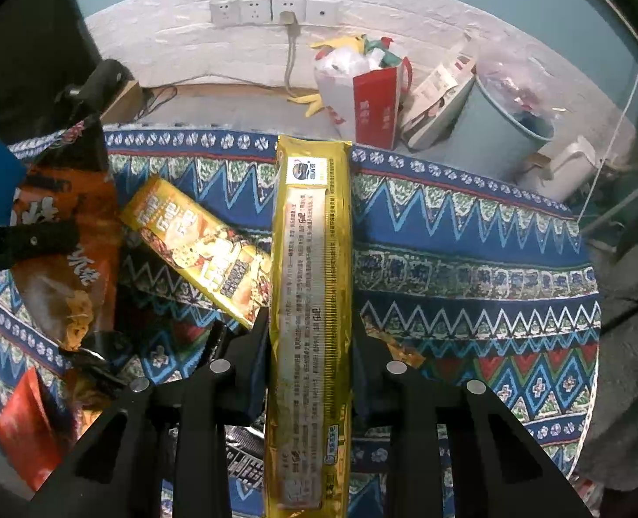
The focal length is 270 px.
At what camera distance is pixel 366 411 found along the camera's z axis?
0.066 meters

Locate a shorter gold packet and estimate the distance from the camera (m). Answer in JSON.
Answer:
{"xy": [198, 242], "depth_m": 0.146}

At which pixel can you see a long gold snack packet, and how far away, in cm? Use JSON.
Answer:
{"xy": [311, 272], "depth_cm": 10.1}

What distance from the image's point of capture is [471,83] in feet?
1.448

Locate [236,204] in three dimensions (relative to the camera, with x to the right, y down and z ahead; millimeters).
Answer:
(-57, -38, 180)

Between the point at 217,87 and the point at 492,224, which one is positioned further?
the point at 217,87

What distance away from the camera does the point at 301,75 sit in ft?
2.109

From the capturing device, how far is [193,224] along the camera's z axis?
0.485 feet

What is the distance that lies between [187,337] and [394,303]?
0.460 ft

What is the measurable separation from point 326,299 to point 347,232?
0.096 ft

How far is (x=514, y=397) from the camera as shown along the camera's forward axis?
0.475 ft

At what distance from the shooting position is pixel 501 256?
177 mm

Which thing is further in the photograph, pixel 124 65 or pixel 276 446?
pixel 124 65

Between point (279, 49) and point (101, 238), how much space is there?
0.708 meters

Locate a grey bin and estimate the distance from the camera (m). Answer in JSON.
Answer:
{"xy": [508, 119], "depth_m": 0.390}

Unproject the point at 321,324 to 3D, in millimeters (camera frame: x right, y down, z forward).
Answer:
(1, 24, 95)

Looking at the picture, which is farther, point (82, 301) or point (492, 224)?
point (492, 224)

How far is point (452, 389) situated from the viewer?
6.9cm

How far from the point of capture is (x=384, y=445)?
14.5 cm

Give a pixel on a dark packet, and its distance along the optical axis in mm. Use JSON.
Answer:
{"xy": [241, 456], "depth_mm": 113}

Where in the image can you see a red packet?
(22, 425)

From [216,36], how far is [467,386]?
2.821 feet
